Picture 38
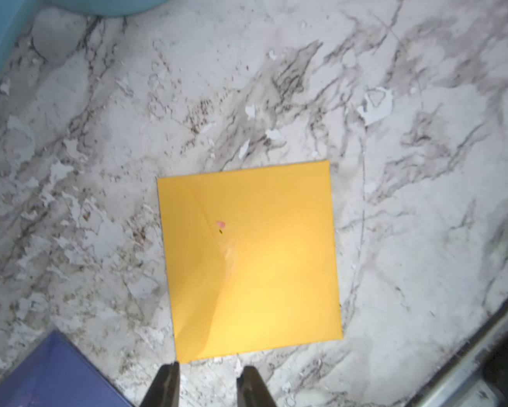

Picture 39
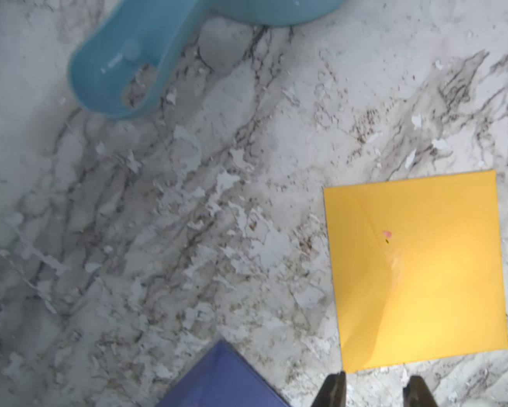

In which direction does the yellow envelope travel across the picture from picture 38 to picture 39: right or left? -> right
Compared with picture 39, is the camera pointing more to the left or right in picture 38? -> right
